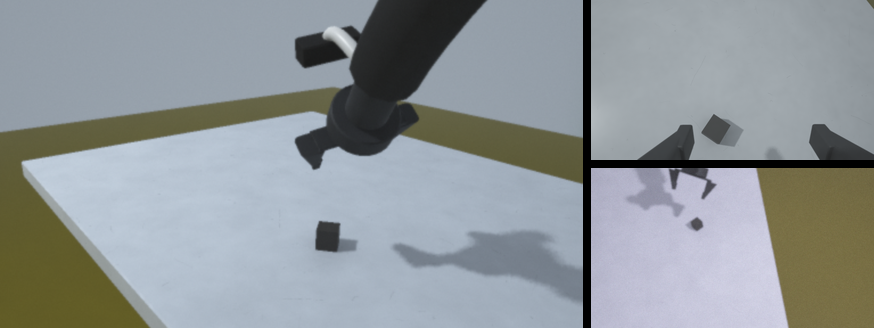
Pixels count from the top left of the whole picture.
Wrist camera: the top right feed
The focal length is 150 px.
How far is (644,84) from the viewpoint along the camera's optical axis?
0.734 ft

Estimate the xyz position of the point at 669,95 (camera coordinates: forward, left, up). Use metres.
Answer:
(0.224, 0.092, -0.023)

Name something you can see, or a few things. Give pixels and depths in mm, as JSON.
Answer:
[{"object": "cube", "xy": [715, 129], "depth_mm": 193}]

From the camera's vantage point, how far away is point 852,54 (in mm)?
330

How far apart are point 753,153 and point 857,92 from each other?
0.236m

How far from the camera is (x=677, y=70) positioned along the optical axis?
24.2 cm

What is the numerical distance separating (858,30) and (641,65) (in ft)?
1.526

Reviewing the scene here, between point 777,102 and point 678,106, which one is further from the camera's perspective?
point 777,102

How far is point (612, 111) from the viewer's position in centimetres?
20.3

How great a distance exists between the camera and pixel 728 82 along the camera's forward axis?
0.250 metres

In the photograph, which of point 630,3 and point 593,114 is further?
point 630,3

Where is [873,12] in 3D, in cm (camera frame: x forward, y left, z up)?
(40.6, -37.2, 17.9)

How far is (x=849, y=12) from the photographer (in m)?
0.385

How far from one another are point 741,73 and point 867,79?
26.1 centimetres

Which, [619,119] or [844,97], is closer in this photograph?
[619,119]

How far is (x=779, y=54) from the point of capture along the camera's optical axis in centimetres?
29.2

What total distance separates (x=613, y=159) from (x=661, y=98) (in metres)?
0.087

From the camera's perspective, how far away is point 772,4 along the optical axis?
0.343 meters
